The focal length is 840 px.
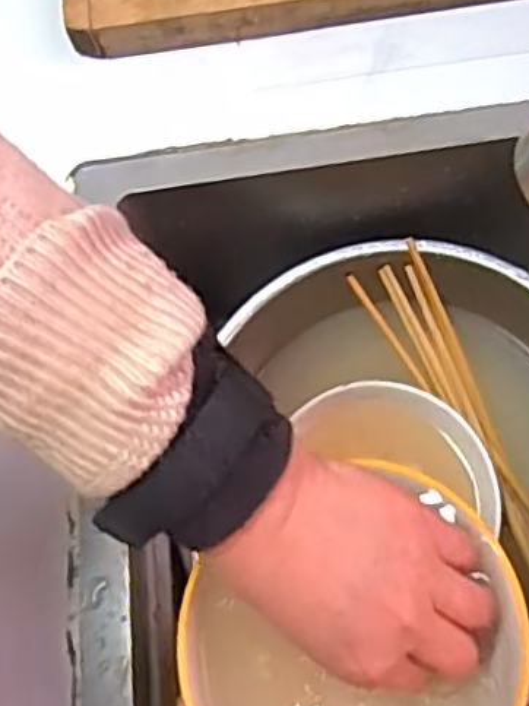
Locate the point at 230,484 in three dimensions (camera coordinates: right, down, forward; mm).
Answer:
(-10, 43, 298)

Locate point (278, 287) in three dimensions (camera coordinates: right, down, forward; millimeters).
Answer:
(11, -47, 564)

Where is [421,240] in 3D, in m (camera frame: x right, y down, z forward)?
(0.108, -0.078, 0.558)

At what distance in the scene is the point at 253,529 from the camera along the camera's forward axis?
0.319 metres

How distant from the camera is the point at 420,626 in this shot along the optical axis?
1.098ft

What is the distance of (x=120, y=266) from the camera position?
0.282m

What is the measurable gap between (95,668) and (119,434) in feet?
0.621

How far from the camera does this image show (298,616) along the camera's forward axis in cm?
32.8

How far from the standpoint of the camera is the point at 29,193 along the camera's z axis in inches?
10.69

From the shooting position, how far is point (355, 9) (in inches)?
19.98

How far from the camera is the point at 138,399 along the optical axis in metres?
0.278

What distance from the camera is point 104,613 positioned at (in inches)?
17.11

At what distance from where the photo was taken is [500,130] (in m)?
0.478
